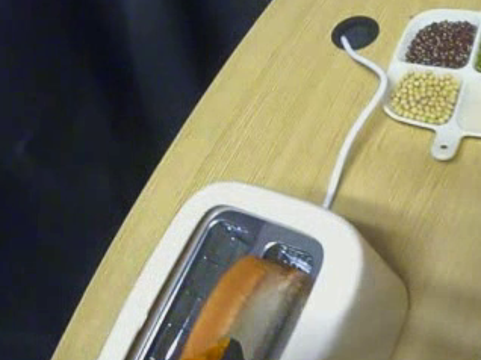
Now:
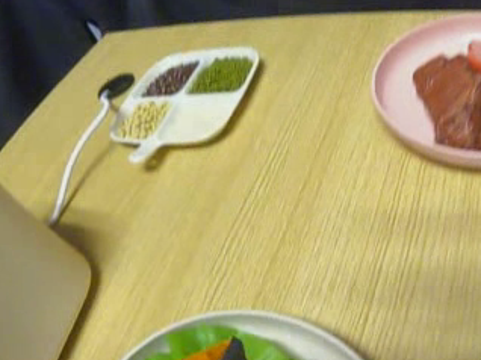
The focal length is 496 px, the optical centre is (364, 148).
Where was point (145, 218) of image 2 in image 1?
[453, 223]
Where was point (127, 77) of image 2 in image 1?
[365, 23]
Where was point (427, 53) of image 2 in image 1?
out of view
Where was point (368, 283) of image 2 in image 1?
out of view
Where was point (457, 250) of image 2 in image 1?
out of view
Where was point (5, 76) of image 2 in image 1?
out of view
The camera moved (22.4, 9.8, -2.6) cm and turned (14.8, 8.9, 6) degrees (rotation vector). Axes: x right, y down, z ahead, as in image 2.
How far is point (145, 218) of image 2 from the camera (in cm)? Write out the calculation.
Match in image 1: (453, 223)
Lens distortion: too large to triangulate
Depth by eye ~ 40.9 cm
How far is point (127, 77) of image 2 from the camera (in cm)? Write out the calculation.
Match in image 1: (365, 23)
Lens distortion: too large to triangulate
Depth by eye ~ 61.4 cm
